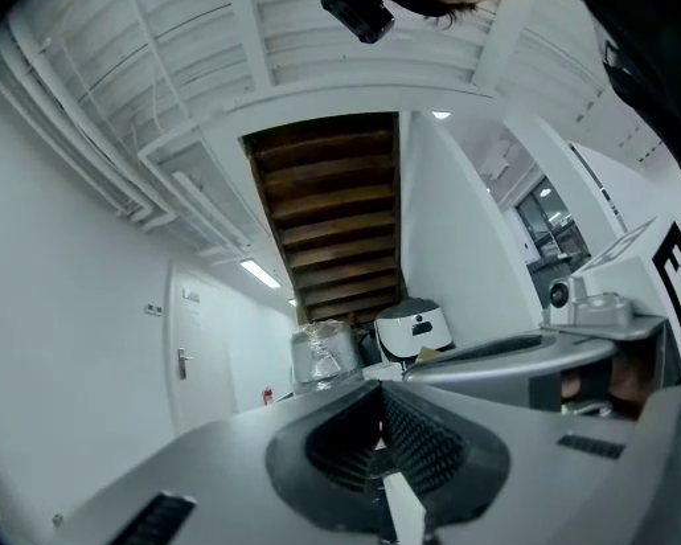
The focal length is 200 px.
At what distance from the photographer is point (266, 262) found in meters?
3.313

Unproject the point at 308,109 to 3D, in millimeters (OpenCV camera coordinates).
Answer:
(-245, -1092, 1147)

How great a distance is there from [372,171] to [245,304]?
2.935 m

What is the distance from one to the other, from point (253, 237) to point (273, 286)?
1.088 metres

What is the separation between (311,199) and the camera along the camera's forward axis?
5.762 ft

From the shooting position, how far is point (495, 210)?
2.762ft

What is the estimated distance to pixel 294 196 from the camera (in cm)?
175.5

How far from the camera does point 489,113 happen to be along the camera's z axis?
1.140 metres

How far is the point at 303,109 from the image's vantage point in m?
1.143

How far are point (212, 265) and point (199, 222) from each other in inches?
33.42

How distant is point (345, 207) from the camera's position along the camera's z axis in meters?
1.801

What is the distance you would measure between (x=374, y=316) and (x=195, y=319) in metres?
2.193

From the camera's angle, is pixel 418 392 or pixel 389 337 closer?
pixel 418 392

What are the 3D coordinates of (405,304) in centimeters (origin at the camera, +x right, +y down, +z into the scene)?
(47.6, 24.0, 140.4)

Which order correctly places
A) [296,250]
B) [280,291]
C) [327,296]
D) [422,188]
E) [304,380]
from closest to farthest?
1. [304,380]
2. [422,188]
3. [296,250]
4. [327,296]
5. [280,291]

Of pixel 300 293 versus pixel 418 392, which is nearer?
pixel 418 392

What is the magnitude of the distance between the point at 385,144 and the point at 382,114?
25.9 cm

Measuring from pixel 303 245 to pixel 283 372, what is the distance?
10.687 ft

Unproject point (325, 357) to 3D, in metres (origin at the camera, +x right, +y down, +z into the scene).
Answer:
(-0.113, 0.600, 1.345)

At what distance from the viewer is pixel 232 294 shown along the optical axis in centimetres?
300.6

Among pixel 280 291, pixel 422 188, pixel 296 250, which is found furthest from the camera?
pixel 280 291

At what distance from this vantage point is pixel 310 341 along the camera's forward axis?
1402 millimetres
